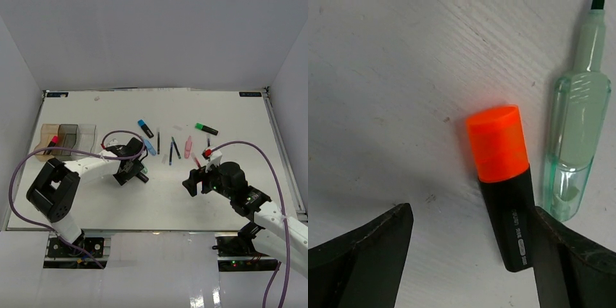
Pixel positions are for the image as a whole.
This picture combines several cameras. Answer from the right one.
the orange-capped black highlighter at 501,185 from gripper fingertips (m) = 0.022
